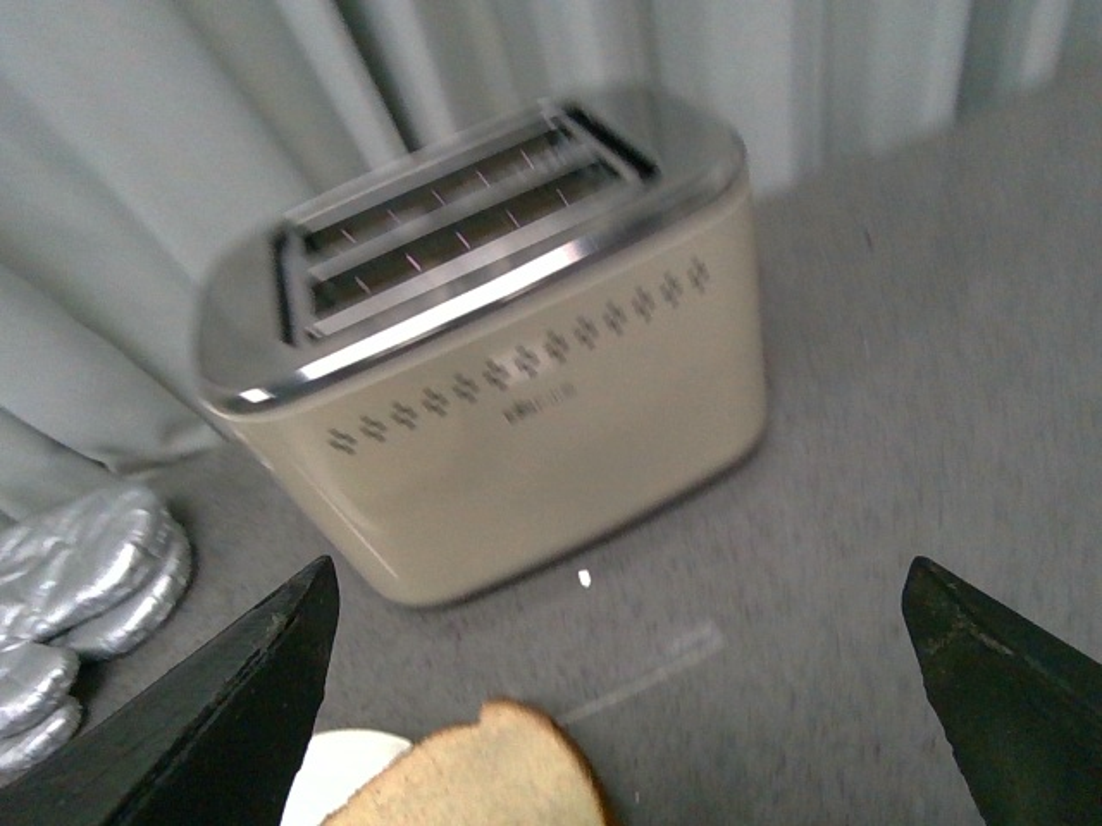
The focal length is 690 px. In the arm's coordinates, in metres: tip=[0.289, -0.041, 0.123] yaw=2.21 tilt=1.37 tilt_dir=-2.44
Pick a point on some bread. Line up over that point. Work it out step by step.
Bread: pixel (503, 770)
Going straight down, the gripper lands: below the image
Error right in the image ≈ -0.088 m
Error up in the image ≈ 0.053 m
Image right, in the arm's axes = (cos(yaw), sin(yaw)) = (cos(2.21), sin(2.21)) = (-0.597, 0.803)
Image up, in the arm's axes = (-sin(yaw), cos(yaw)) = (-0.803, -0.597)
Move = error right × image right + error up × image up = -0.088 × (-0.597, 0.803) + 0.053 × (-0.803, -0.597) = (0.010, -0.102) m
New position = tip + move = (0.289, -0.041) + (0.010, -0.102) = (0.299, -0.143) m
Length of the move = √(0.010² + (-0.102)²) = 0.102 m
Lined up to begin with (within 0.02 m)? 0.102 ≥ 0.02, so no
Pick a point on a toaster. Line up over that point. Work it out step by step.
Toaster: pixel (488, 351)
Going straight down, the gripper lands: below the image
Error right in the image ≈ -0.053 m
Error up in the image ≈ 0.154 m
Image right, in the arm's axes = (cos(yaw), sin(yaw)) = (cos(2.21), sin(2.21)) = (-0.597, 0.803)
Image up, in the arm's axes = (-sin(yaw), cos(yaw)) = (-0.803, -0.597)
Move = error right × image right + error up × image up = -0.053 × (-0.597, 0.803) + 0.154 × (-0.803, -0.597) = (-0.092, -0.134) m
New position = tip + move = (0.289, -0.041) + (-0.092, -0.134) = (0.197, -0.175) m
Length of the move = √((-0.092)² + (-0.134)²) = 0.163 m
Lined up to begin with (within 0.02 m)? 0.163 ≥ 0.02, so no
